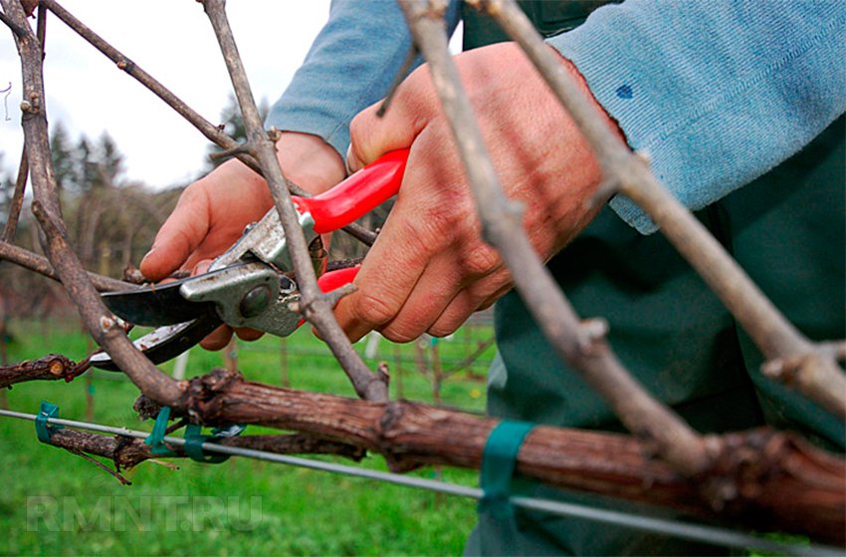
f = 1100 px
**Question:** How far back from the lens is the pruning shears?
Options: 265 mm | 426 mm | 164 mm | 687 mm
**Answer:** 426 mm

